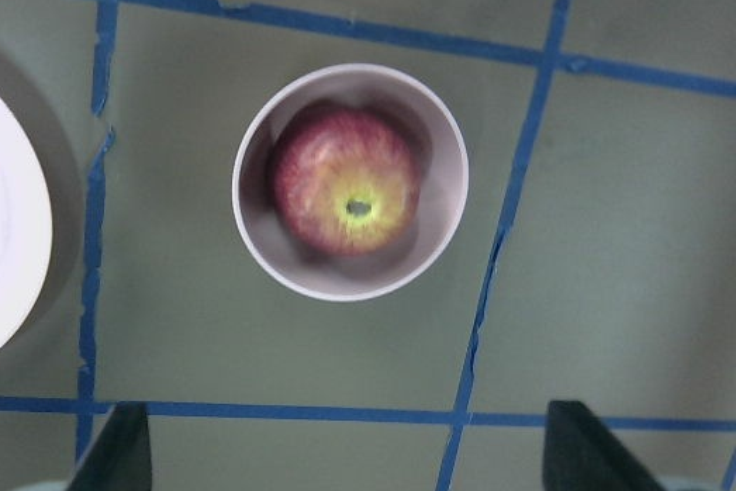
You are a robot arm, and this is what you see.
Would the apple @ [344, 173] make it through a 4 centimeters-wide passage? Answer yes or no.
No
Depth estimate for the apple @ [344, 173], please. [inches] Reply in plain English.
The apple @ [344, 173] is at a depth of 12.0 inches.
